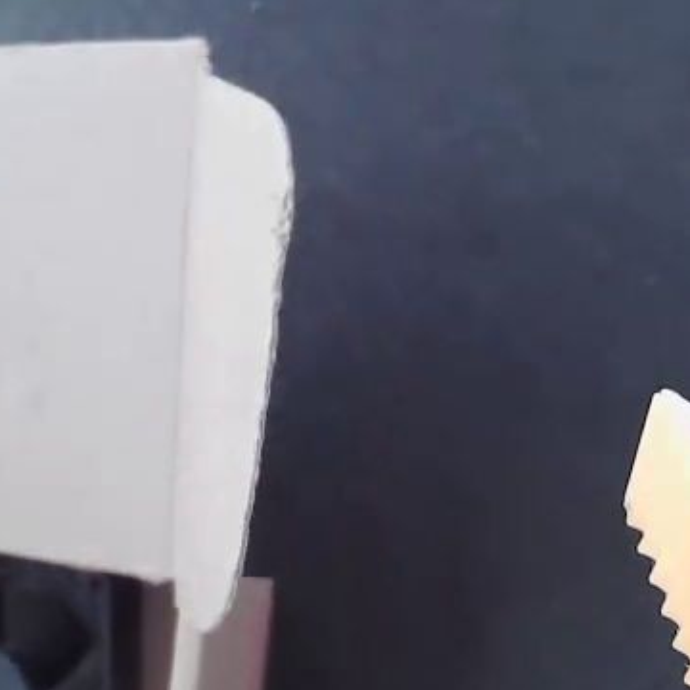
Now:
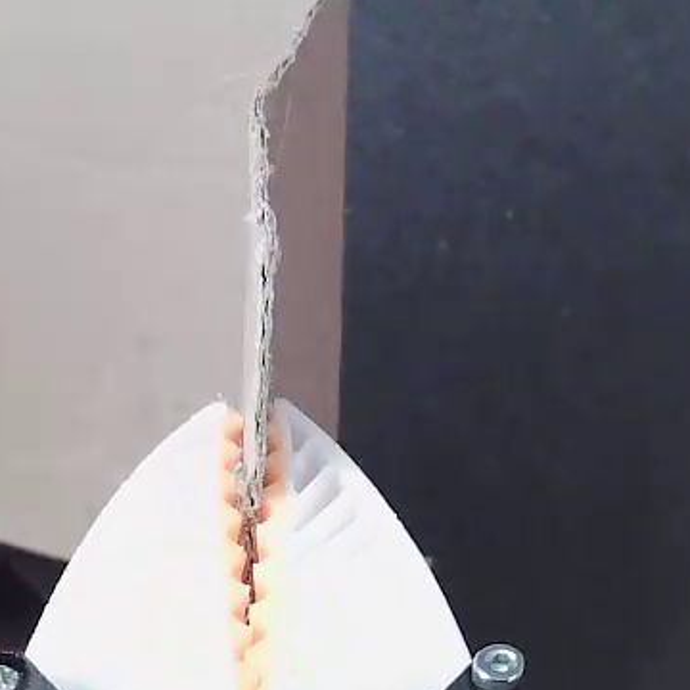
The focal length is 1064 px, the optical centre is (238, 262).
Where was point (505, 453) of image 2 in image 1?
[330, 468]
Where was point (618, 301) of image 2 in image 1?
[421, 339]
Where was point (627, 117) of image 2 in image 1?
[427, 190]
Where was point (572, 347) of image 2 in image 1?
[383, 378]
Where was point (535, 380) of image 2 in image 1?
[353, 406]
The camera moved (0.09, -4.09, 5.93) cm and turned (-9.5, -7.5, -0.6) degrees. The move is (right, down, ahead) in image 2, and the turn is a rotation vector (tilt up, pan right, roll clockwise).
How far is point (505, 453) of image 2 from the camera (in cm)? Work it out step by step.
Same point in image 1: (330, 468)
Lens distortion: too large to triangulate
Depth ≈ 27.5 cm
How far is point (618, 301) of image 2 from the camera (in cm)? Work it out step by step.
Same point in image 1: (421, 339)
Lens distortion: too large to triangulate
Depth ≈ 27.1 cm
